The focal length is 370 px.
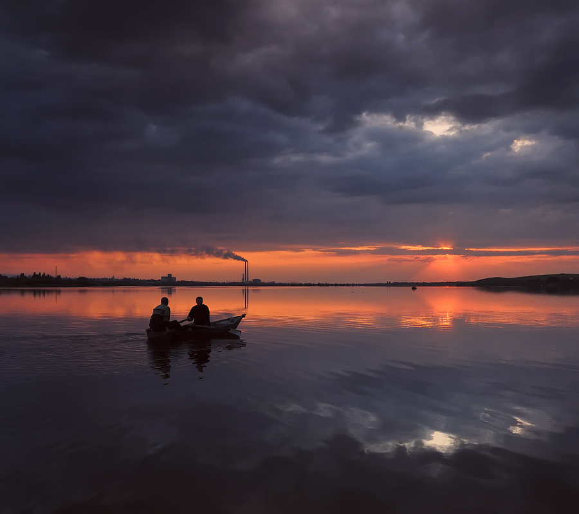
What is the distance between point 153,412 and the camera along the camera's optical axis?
10.8 m

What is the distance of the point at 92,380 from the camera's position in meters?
14.2

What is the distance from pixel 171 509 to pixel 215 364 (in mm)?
11574

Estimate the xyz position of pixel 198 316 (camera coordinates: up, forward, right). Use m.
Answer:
(-4.04, 25.11, -6.19)

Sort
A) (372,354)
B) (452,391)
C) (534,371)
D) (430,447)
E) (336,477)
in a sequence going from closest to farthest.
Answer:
(336,477) → (430,447) → (452,391) → (534,371) → (372,354)

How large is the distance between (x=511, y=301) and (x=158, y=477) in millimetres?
75232

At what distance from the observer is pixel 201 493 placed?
6.75m

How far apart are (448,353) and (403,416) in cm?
1105

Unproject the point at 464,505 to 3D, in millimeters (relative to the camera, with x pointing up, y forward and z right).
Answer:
(-4384, 6531, 3087)

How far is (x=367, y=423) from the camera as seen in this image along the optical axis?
33.7 ft

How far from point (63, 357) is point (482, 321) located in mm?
34833

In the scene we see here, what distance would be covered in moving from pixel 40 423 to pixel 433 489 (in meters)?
9.89

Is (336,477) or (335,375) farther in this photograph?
(335,375)

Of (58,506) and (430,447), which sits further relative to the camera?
(430,447)

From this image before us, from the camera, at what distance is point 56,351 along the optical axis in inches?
780

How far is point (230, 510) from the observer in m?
6.26

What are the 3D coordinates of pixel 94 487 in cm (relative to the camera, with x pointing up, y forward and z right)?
(-429, 688, -363)

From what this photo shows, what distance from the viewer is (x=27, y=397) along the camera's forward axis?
12016mm

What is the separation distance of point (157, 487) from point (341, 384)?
28.4 ft

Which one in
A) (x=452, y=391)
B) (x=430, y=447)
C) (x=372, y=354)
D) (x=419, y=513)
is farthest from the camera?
(x=372, y=354)

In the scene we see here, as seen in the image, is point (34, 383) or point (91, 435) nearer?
point (91, 435)

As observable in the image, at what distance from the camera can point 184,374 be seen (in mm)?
15586

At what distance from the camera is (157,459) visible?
7.98 meters
